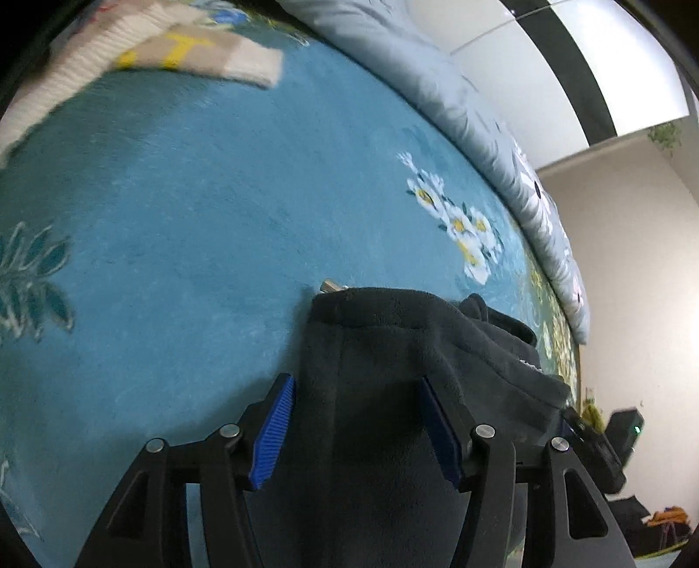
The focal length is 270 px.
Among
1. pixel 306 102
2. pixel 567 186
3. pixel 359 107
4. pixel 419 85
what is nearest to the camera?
pixel 306 102

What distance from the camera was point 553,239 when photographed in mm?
529

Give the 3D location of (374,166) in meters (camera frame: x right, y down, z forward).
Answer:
(0.019, -0.132, 0.225)

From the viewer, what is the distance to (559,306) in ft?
2.308

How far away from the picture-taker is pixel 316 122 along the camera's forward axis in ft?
0.627

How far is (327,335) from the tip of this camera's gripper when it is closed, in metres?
0.025

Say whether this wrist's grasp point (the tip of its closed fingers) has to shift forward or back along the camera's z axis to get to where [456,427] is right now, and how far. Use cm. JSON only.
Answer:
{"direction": "back", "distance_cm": 5.2}

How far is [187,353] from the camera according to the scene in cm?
10.2

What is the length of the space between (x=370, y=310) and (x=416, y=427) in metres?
0.062

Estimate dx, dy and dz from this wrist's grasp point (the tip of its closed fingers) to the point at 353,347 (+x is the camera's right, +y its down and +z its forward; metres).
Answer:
(0.000, -0.015, 0.001)

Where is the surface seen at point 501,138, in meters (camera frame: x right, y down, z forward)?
(0.315, -0.362, 0.425)

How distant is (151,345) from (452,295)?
250 millimetres

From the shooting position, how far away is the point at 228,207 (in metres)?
0.130

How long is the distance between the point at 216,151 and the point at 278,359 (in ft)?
0.431

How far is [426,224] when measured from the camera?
0.844 feet

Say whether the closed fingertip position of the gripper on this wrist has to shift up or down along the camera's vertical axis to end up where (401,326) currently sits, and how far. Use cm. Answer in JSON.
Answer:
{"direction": "up", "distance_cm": 2.6}

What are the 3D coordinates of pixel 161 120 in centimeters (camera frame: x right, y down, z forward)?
(-12.3, -12.0, 10.5)

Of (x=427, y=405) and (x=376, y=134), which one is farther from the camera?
(x=376, y=134)

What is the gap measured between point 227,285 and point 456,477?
0.125 metres

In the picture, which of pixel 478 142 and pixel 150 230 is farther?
pixel 478 142

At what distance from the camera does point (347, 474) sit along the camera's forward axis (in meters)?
0.105

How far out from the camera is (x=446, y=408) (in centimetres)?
8.9

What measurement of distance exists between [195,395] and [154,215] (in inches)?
3.56

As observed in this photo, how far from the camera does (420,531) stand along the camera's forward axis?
0.300ft

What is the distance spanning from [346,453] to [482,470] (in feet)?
0.218

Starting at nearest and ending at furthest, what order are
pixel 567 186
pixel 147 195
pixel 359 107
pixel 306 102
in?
pixel 147 195, pixel 306 102, pixel 359 107, pixel 567 186

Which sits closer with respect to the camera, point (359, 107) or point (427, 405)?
point (427, 405)
